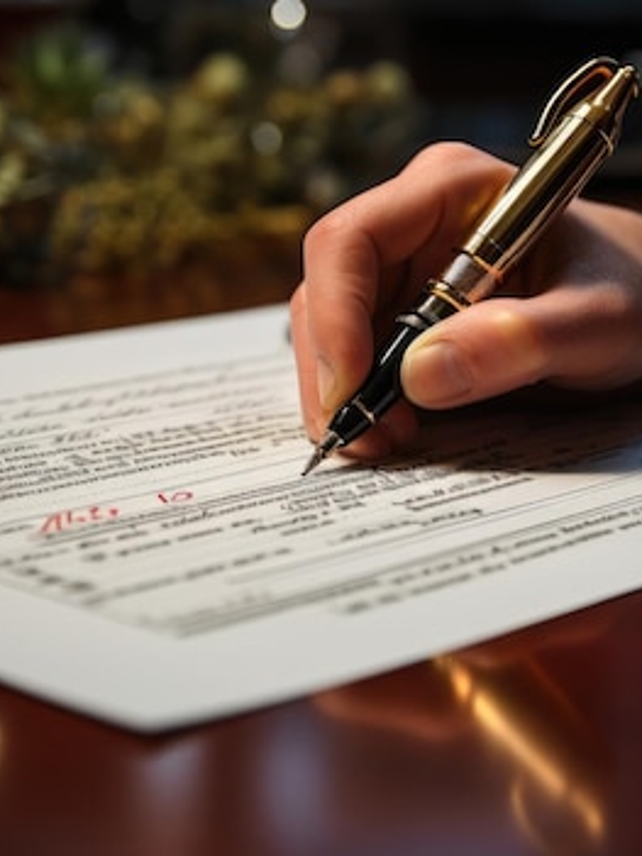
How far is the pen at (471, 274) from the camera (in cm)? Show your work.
Opposite edges: (595, 58), (310, 472)
True size parallel to the image plane ~ 17.8 cm
Size in the image = sqrt((595 - 310)**2 + (472 - 58)**2) = 503 px
Focal length ~ 1720 px
Depth = focal length * true size / size in the image = 1720 * 17.8 / 503 = 60.9 cm
